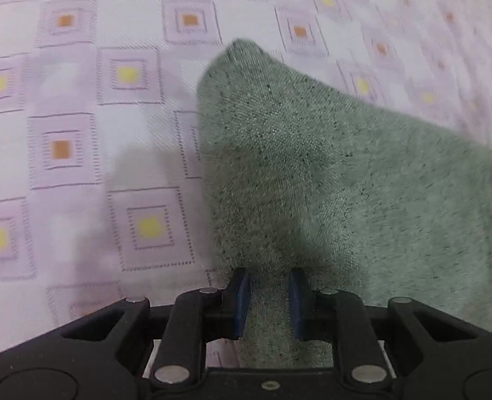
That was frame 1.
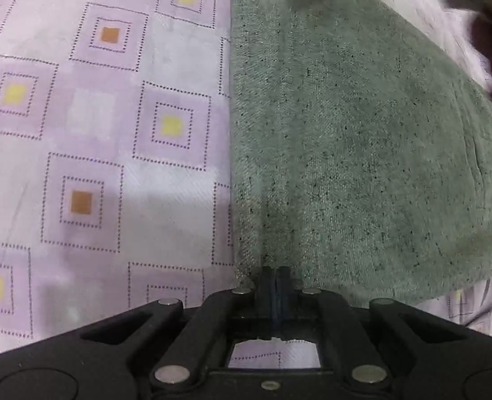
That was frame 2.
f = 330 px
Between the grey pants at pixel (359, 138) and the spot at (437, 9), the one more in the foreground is the grey pants at pixel (359, 138).
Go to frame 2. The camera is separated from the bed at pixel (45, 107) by 12.9 cm.
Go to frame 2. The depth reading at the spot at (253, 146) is 16.2 cm.
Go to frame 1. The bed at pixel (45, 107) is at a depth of 14.5 cm.
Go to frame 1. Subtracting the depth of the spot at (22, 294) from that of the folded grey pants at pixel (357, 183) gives 4.7 cm.
